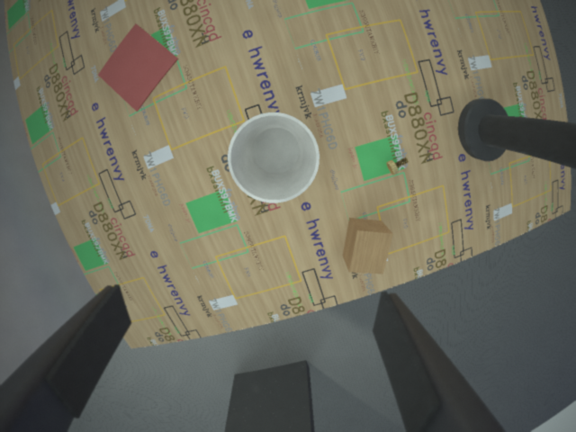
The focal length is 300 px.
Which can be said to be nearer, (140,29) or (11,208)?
(140,29)

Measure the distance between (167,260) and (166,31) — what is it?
0.323 metres

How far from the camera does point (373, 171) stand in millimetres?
373

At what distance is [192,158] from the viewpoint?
14.44 inches

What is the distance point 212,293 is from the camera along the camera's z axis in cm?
43.1

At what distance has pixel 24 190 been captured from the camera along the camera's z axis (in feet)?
1.425

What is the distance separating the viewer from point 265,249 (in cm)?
40.8

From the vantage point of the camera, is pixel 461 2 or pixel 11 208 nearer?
pixel 461 2

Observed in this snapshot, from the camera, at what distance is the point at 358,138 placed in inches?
14.17

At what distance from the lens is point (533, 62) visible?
313 mm

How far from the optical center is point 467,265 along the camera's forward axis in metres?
1.436

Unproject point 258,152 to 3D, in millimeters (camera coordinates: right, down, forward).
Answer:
(-36, -79, 362)

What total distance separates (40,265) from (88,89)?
14.23 inches

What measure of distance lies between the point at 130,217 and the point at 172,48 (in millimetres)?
243

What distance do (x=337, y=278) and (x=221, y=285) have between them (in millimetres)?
172

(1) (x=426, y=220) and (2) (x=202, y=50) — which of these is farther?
(1) (x=426, y=220)

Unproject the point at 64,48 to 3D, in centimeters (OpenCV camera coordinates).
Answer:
(-33.7, -25.3, 30.6)
